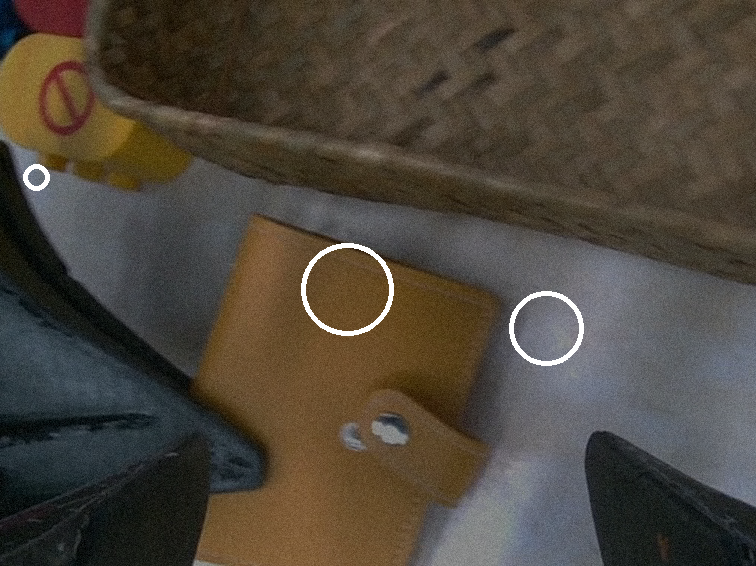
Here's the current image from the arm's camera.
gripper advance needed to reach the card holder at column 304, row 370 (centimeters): 3.6
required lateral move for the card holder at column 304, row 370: left
